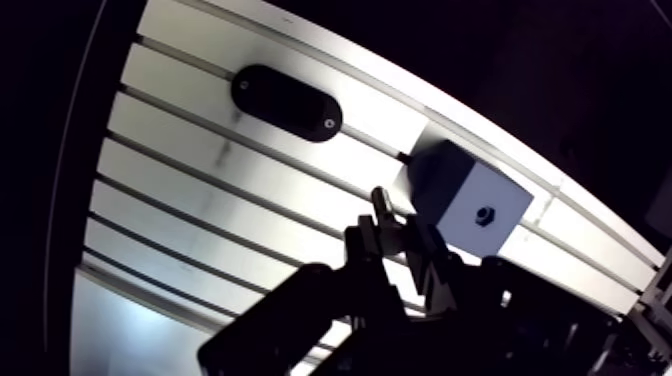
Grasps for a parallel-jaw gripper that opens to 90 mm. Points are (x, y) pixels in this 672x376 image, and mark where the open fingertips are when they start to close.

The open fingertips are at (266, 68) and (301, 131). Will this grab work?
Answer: No

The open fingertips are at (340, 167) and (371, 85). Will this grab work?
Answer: No

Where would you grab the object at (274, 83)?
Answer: [[272, 134], [304, 68]]

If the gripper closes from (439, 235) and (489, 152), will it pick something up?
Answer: Yes

